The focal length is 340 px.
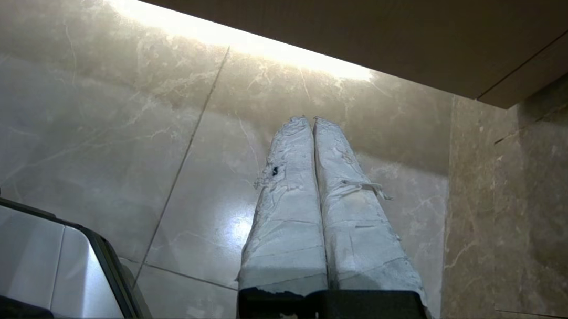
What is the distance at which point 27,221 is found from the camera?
39.1 cm

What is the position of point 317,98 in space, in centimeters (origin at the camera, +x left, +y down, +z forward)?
(-7.7, -14.5, 80.4)

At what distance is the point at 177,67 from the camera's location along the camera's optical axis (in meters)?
0.78

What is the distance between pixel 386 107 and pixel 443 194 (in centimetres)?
24.2

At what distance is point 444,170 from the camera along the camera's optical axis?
2.571ft

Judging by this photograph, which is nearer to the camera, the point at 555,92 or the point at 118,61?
the point at 555,92

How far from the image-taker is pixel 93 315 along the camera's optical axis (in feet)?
1.25

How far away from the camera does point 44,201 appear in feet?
2.09

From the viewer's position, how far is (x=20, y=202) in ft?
2.06

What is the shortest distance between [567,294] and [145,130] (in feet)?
2.46

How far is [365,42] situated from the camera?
542mm

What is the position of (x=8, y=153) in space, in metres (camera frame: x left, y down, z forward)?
(0.547, -0.011, 0.660)

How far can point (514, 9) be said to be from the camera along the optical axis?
0.42 m

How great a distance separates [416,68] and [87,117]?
0.66 m

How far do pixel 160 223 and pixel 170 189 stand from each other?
0.231 ft

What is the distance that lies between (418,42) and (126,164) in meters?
0.58

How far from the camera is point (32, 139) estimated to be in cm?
67.6

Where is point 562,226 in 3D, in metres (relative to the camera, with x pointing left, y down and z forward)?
(-0.378, 0.091, 0.462)

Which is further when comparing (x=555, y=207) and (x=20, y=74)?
(x=20, y=74)

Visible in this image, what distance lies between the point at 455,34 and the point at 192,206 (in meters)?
0.54
